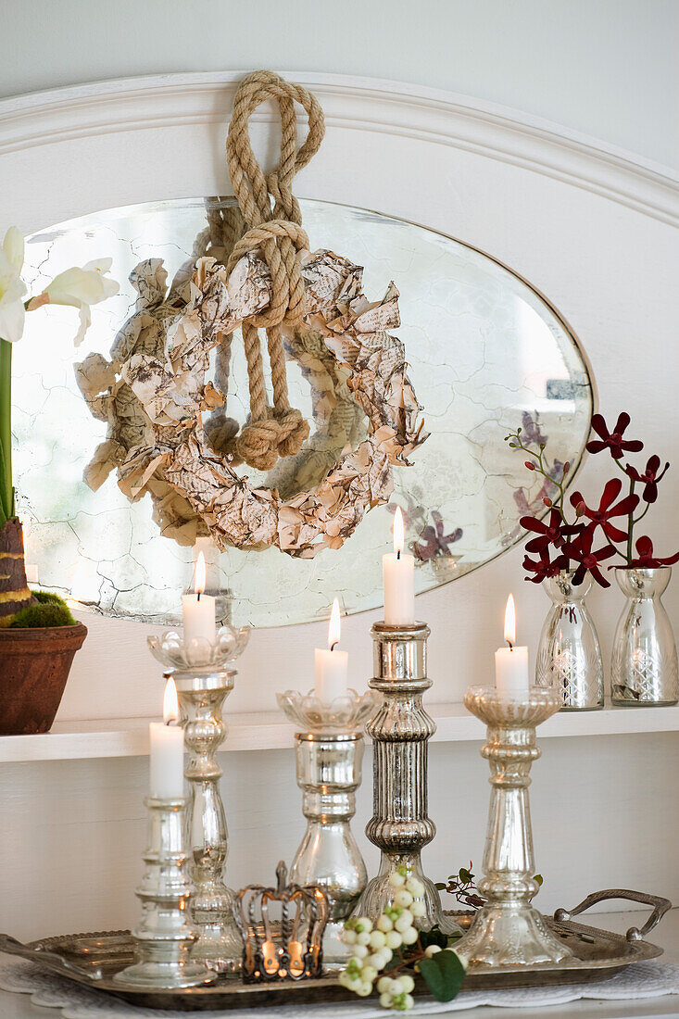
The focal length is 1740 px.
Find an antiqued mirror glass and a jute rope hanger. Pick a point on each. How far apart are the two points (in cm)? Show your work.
Antiqued mirror glass: pixel (449, 374), depth ≈ 185.3 cm
Jute rope hanger: pixel (275, 254), depth ≈ 173.1 cm
Difference across the image ≈ 21.2 cm
Depth difference = 185.3 - 173.1 = 12.2 cm
Distance = √(difference across the image² + depth difference²) = √(21.2² + 12.2²) = 24.5 cm
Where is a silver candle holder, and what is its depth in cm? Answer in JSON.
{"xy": [203, 780], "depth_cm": 159.9}
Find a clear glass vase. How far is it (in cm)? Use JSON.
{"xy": [645, 642], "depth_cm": 179.0}
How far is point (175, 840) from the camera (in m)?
1.505
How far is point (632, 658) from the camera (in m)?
1.794
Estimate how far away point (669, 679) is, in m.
1.795
